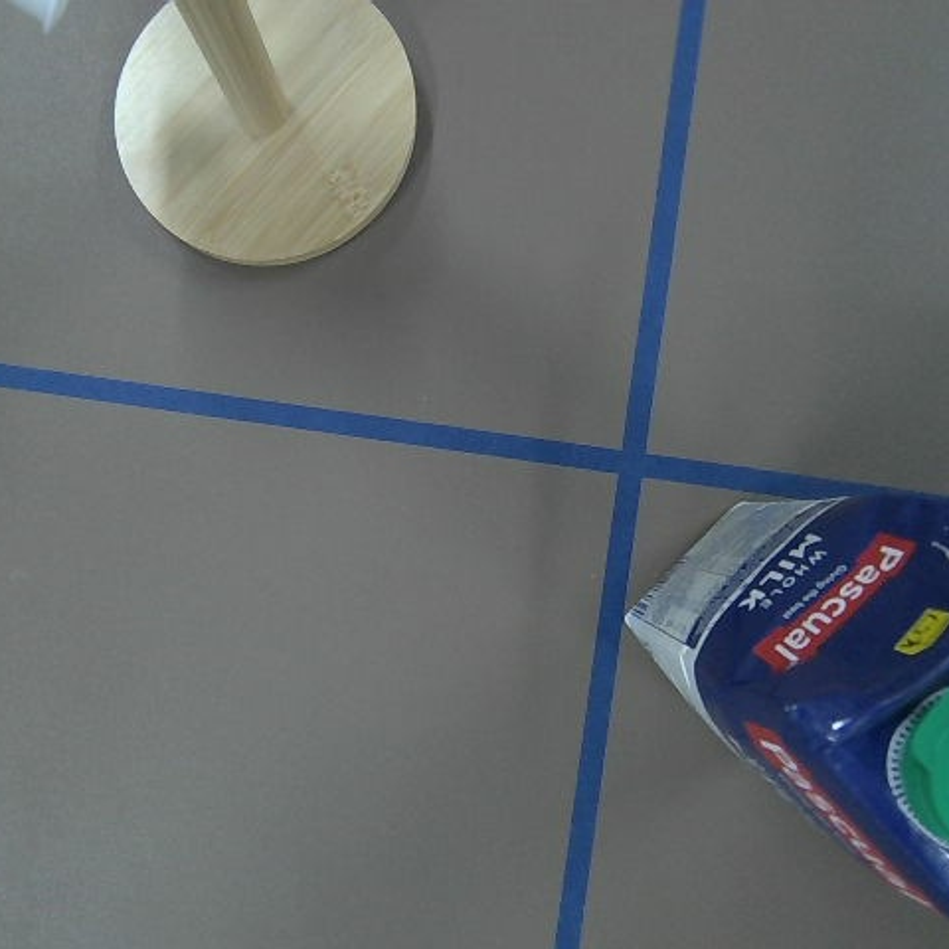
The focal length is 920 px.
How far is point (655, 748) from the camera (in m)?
0.375
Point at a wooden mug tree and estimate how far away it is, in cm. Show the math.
Location: (265, 149)
Edges: (115, 132), (414, 132)
Apparent span = 414 − 115 = 299 px
Real span ≈ 12.5 cm
Distance from the camera = focal length × real span / apparent span = 920 × 12.5 / 299 = 38.5 cm
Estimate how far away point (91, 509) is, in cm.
38.9
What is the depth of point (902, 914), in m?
0.368
